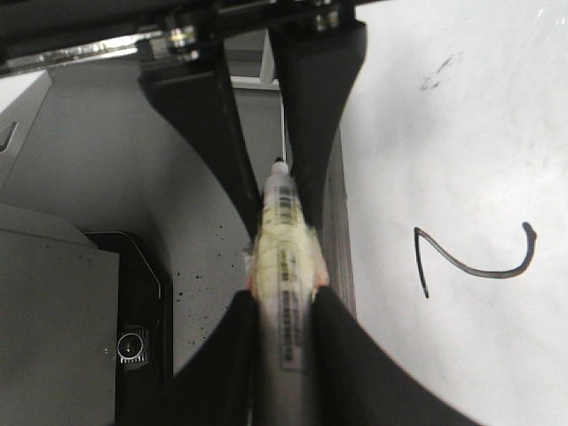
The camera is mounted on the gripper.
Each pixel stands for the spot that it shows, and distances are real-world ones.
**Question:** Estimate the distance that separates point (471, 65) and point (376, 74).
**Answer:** 68mm.

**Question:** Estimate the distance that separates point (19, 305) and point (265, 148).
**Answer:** 752mm.

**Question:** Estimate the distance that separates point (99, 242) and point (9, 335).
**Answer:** 403mm.

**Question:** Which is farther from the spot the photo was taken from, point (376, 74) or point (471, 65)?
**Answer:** Point (376, 74).

